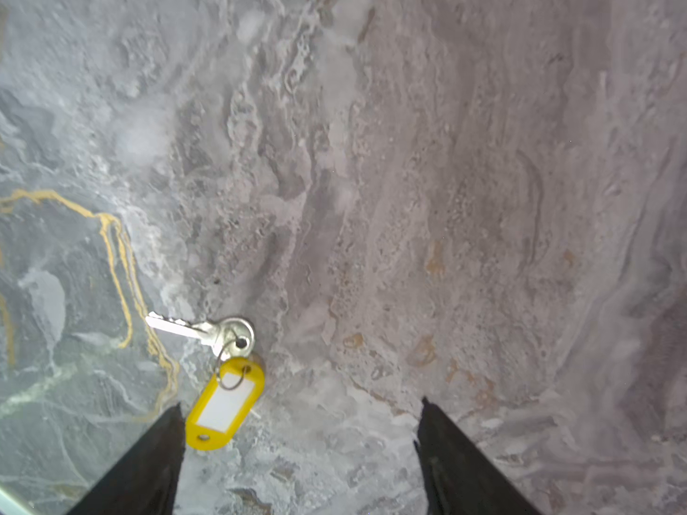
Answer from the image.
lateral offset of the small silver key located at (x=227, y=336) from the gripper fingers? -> Looks like 2.8 cm to the left.
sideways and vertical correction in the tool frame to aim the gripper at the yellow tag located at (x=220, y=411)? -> Move the gripper 3.3 cm to the left and 3.5 cm down.
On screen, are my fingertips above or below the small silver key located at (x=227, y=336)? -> In the picture, the fingertips are below the small silver key located at (x=227, y=336).
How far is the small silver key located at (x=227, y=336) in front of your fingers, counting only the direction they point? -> 3.9 cm more.
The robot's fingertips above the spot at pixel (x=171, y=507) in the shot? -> Yes.
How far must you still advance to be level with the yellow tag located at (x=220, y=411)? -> Something like 3.0 cm.
